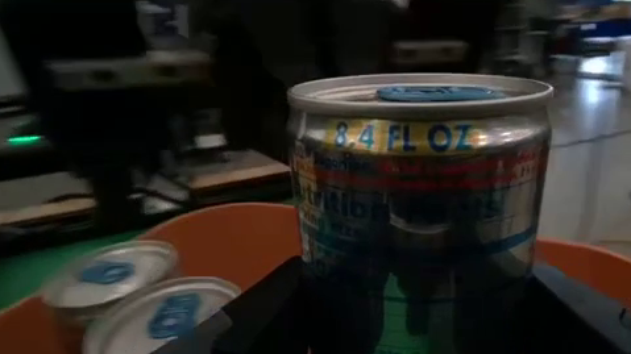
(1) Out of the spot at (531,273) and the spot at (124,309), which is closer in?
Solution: The spot at (531,273)
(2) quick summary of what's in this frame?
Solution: A silver drink can is up close in front of the camera, with two more cans sitting in an orange container below and a dim, blurry workspace behind.
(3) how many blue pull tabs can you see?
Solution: There are three blue pull tabs in view.
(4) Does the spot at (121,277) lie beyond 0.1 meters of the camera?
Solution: Yes
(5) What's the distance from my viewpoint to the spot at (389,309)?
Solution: Roughly 0.075 meters
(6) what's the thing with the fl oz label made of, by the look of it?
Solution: shiny metal, probably aluminum
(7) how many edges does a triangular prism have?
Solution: A triangular prism has nine edges.
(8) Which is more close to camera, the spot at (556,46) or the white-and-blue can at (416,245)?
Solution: The white-and-blue can at (416,245)
